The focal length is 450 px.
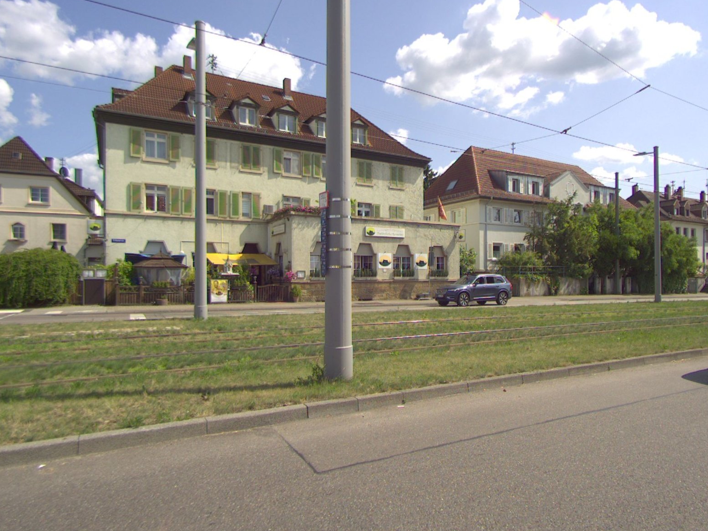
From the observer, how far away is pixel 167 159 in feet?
88.9

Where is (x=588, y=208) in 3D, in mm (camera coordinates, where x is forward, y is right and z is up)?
(46344, 24634, 5760)

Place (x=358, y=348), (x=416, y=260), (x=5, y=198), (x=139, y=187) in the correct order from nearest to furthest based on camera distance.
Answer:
(x=358, y=348) < (x=139, y=187) < (x=416, y=260) < (x=5, y=198)

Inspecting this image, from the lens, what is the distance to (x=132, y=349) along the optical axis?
327 inches

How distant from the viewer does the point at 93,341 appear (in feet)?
30.8

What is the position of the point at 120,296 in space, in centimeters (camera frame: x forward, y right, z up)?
(2201, -1126, -144)

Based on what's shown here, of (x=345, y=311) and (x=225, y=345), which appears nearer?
(x=345, y=311)

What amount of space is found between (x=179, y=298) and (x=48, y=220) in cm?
2465

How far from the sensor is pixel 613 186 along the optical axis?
4031 cm

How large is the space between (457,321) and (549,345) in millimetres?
4298

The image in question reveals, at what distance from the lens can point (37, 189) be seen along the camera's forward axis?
3952 centimetres

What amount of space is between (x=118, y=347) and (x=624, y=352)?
9248 mm

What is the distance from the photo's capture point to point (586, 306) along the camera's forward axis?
1945 cm

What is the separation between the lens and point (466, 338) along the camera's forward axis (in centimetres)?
949

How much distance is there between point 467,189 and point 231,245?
21.5 m

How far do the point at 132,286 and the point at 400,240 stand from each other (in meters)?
16.1

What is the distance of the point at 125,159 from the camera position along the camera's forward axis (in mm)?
26107

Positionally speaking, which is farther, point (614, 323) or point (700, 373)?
point (614, 323)

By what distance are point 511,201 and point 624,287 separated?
13.7 metres

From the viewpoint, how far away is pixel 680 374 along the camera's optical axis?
6546 mm

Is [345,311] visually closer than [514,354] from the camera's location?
Yes

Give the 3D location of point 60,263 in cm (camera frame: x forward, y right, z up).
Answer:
(2103, -1347, 8)

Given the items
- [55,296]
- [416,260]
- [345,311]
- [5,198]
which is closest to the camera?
[345,311]
